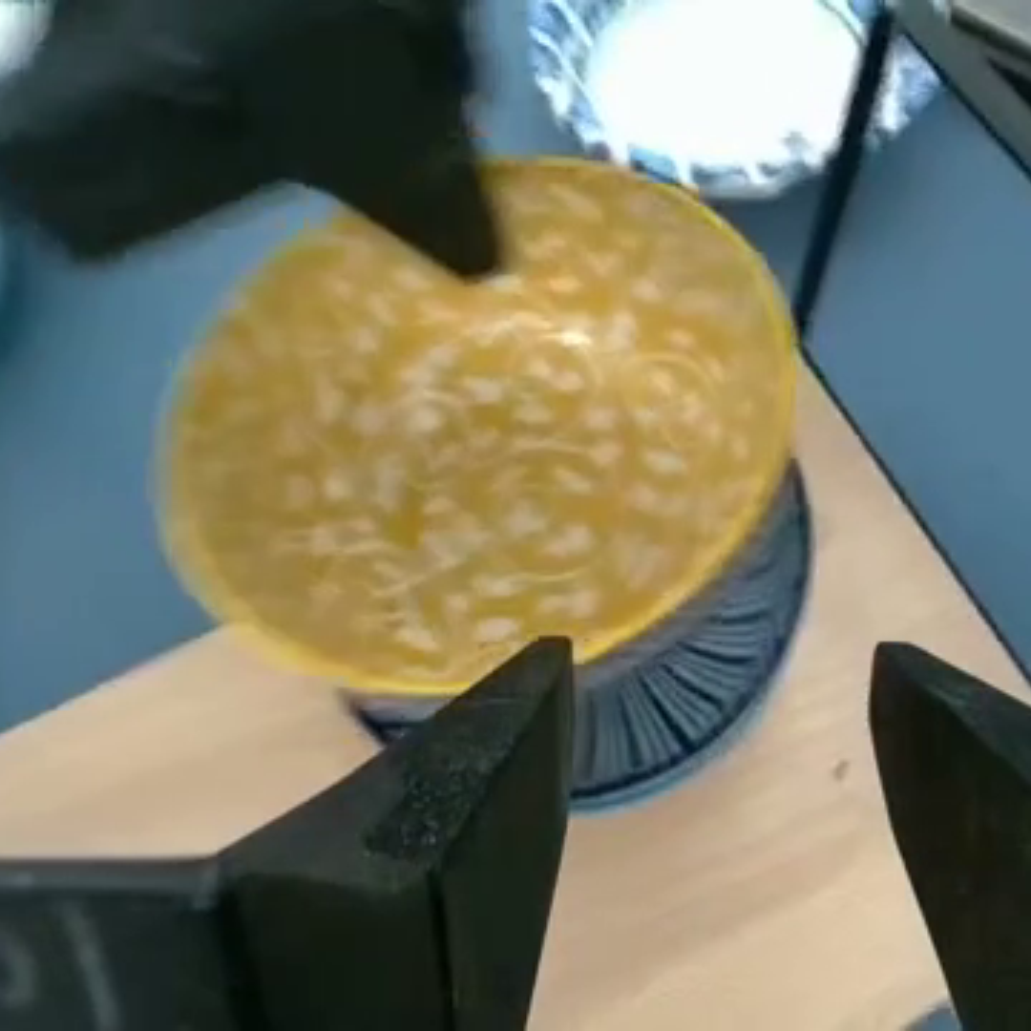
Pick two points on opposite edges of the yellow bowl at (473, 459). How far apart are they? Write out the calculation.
Actual size ≈ 12.6 cm
Edge pixels: (164, 539), (790, 326)
Apparent size = sqrt((790 - 164)^2 + (539 - 326)^2) = 661 px
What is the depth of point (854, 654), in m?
0.287
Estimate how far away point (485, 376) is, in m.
0.225
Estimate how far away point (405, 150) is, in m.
0.111
